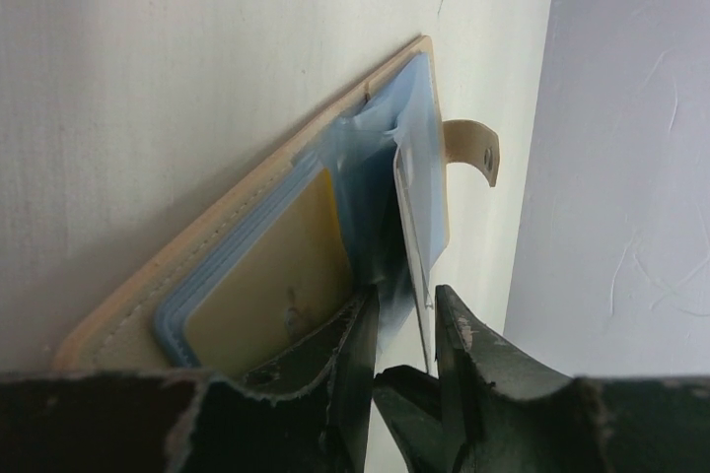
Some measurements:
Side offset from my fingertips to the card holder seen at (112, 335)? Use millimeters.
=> 48 to the left
